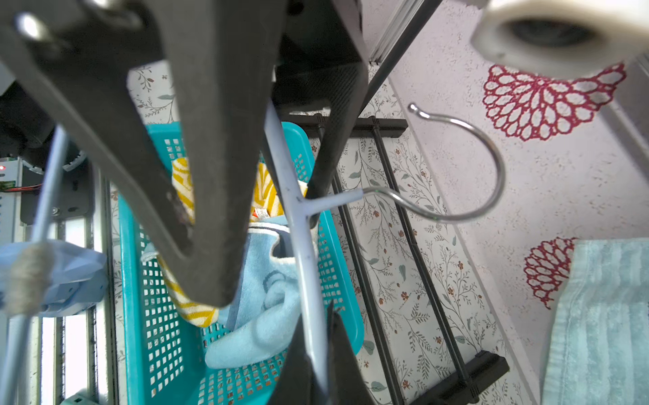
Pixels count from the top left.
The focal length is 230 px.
> What's the depth to pixel (341, 358)?
1: 0.069 m
2: 0.039 m
1
> distance pixel (168, 335) and pixel (337, 140)
1: 0.594 m
2: 0.336 m
2
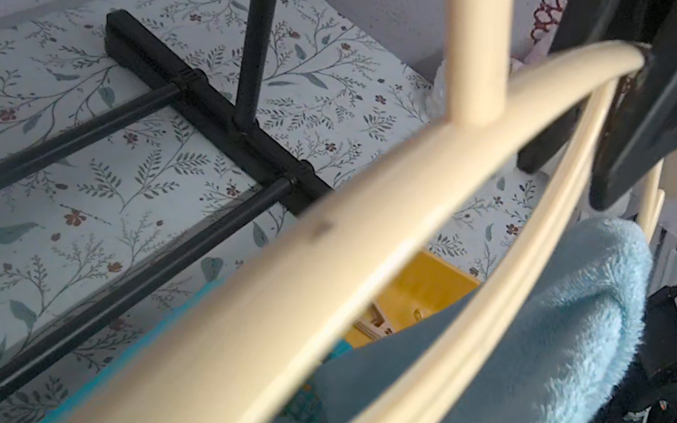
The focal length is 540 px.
> What's the depth to pixel (667, 389)?
1: 0.299 m
2: 0.144 m
3: 0.208 m
4: 0.431 m
4
> distance pixel (46, 353) and pixel (4, 94)
1: 0.287 m
2: 0.553 m
1
